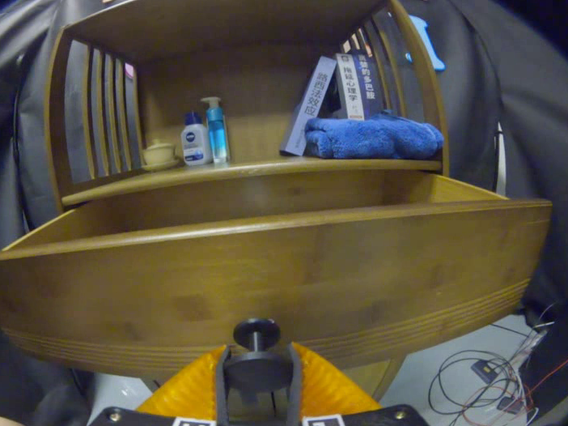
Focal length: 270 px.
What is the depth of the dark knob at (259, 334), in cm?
15.8
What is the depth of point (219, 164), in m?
0.399
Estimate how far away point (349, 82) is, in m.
0.380
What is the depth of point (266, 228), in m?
0.130
